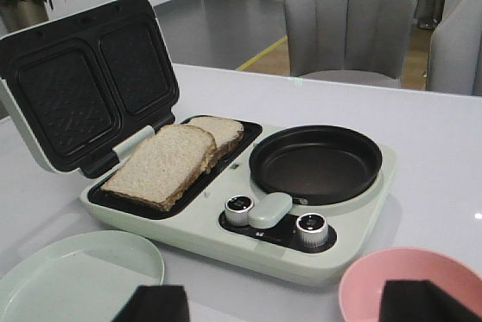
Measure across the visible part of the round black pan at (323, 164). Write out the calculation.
True size: about 15.7 cm
Edge pixels: (250, 165), (380, 165)
Size in the image = 380 - 250 = 130 px
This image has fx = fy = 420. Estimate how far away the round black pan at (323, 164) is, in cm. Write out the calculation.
Depth = focal length * true size / size in the image = 420 * 15.7 / 130 = 50.7 cm
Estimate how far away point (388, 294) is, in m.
0.108
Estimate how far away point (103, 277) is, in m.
0.487
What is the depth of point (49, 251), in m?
0.508
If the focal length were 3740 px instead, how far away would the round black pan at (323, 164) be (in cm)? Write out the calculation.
Depth = focal length * true size / size in the image = 3740 * 15.7 / 130 = 451.7 cm
